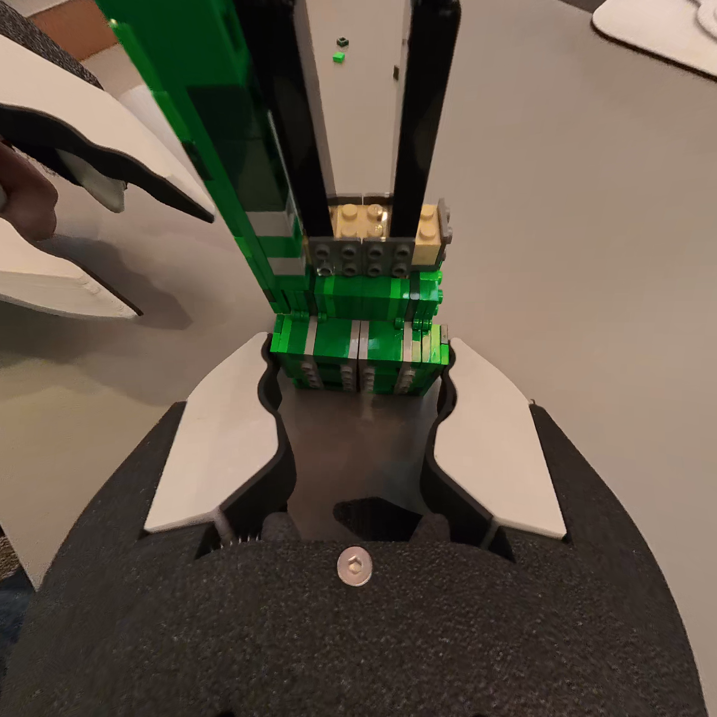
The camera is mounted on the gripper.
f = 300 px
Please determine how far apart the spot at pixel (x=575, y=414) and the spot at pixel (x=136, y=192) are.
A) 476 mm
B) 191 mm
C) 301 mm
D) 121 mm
C
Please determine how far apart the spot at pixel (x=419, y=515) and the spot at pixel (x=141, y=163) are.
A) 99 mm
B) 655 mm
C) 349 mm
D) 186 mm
D
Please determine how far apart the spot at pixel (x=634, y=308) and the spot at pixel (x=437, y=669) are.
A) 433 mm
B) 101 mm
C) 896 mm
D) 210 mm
D
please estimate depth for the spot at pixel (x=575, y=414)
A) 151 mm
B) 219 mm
A
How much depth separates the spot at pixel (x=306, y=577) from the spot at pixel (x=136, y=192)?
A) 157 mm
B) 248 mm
A
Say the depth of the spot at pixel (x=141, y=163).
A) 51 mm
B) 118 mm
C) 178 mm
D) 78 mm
B
